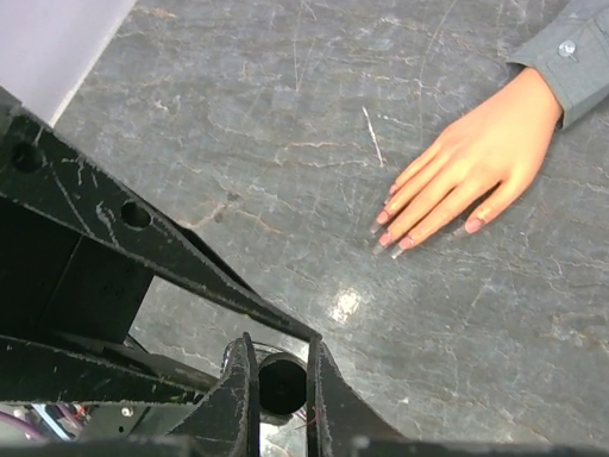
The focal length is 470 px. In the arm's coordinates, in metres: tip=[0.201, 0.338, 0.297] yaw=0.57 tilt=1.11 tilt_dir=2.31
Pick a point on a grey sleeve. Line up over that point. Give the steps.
Grey sleeve: at (604, 54)
Going straight down, the gripper lands at: (392, 375)
Error right in the image ≈ 0.180 m
Error up in the image ≈ 0.238 m
Image right, in the arm's axes = (cos(yaw), sin(yaw)) = (cos(0.57), sin(0.57)) = (0.842, 0.540)
Image up, in the arm's axes = (-sin(yaw), cos(yaw)) = (-0.540, 0.842)
Move = error right × image right + error up × image up = 0.180 × (0.842, 0.540) + 0.238 × (-0.540, 0.842) = (0.023, 0.298) m
New position = tip + move = (0.201, 0.338) + (0.023, 0.298) = (0.224, 0.636) m
Distance to move = √(0.023² + 0.298²) = 0.299 m
Lined up before the move (within 0.02 m)? 0.299 ≥ 0.02, so no
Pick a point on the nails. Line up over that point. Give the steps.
Nails: at (403, 243)
Going straight down, the gripper lands at: (392, 375)
Error right in the image ≈ 0.017 m
Error up in the image ≈ 0.112 m
Image right, in the arm's axes = (cos(yaw), sin(yaw)) = (cos(0.57), sin(0.57)) = (0.842, 0.540)
Image up, in the arm's axes = (-sin(yaw), cos(yaw)) = (-0.540, 0.842)
Move = error right × image right + error up × image up = 0.017 × (0.842, 0.540) + 0.112 × (-0.540, 0.842) = (-0.046, 0.103) m
New position = tip + move = (0.201, 0.338) + (-0.046, 0.103) = (0.155, 0.441) m
Distance to move = √((-0.046)² + 0.103²) = 0.113 m
Lined up before the move (within 0.02 m)? 0.113 ≥ 0.02, so no
